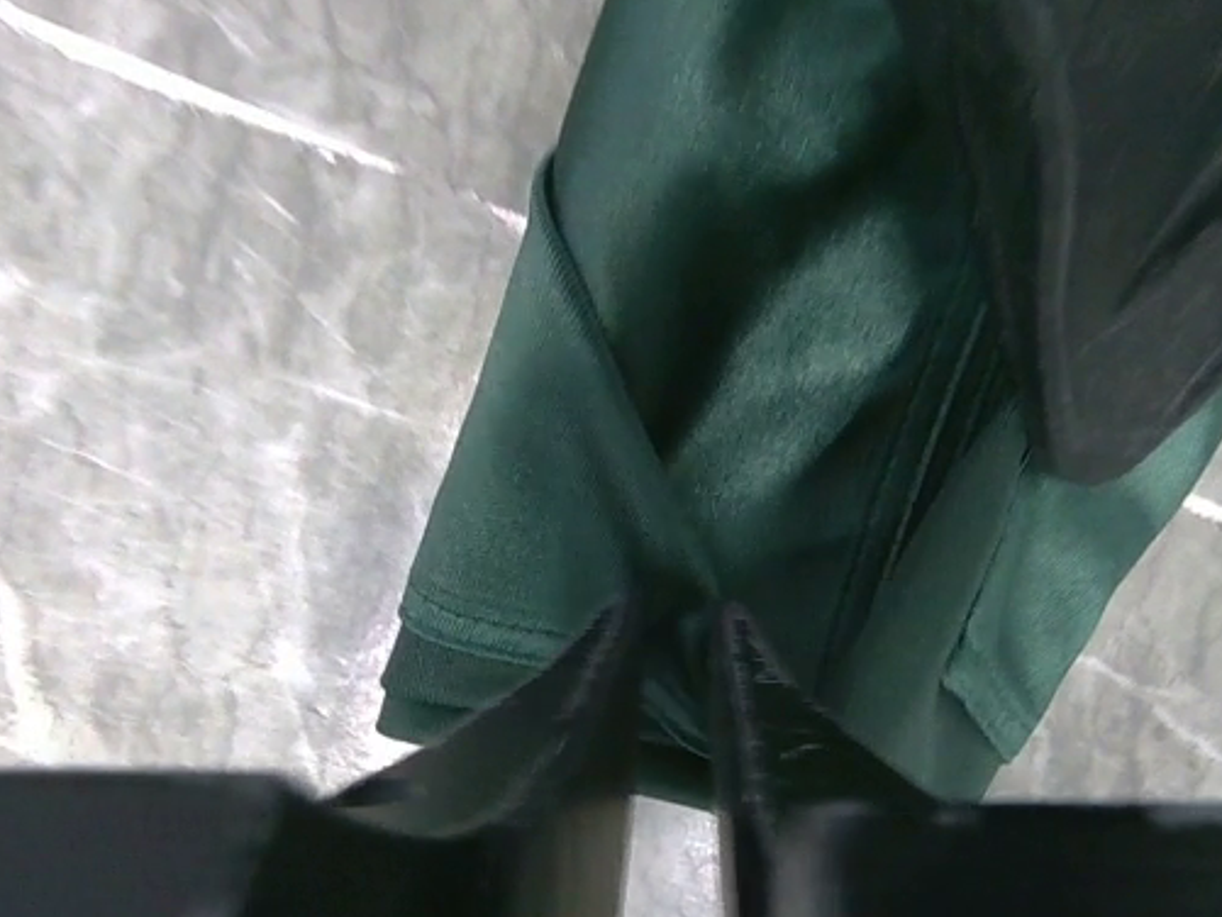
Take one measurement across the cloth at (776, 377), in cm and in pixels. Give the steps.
True span ≈ 11.7 cm
Endpoints: (508, 292), (1180, 506)
Span in the image = √((1180 − 508)² + (506 − 292)²) = 705 px
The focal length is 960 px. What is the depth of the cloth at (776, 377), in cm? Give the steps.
Depth = focal length × true span / span in the image = 960 × 11.7 / 705 = 15.9 cm
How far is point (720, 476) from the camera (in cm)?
15.3
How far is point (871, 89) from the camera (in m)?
0.143
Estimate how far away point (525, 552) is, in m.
0.154
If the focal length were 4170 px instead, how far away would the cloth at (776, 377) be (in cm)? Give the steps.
Depth = focal length × true span / span in the image = 4170 × 11.7 / 705 = 69.2 cm
